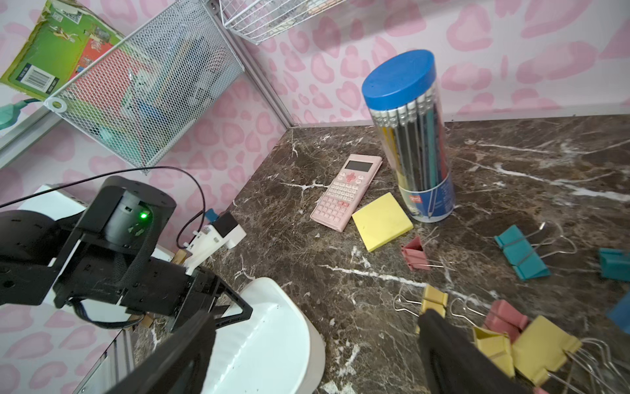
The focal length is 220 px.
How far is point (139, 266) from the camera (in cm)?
24.5
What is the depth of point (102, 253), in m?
0.234
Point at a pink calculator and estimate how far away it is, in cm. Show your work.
Pixel: (338, 204)
Endpoints: (325, 225), (366, 155)
Apparent size = √((366 - 325)² + (225 - 155)²) = 81 px
Physical size ≈ 16.2 cm
Distance = focal length × physical size / apparent size = 220 × 16.2 / 81 = 44.0 cm
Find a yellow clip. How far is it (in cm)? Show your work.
Pixel: (541, 348)
Endpoints: (519, 371), (561, 329)
Apparent size = √((561 - 519)² + (371 - 329)²) = 59 px
Physical size ≈ 5.1 cm
Distance = focal length × physical size / apparent size = 220 × 5.1 / 59 = 19.0 cm
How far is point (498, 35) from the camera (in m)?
0.319
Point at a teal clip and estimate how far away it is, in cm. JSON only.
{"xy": [519, 251], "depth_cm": 24.1}
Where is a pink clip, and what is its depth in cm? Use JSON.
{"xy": [412, 251], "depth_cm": 26.8}
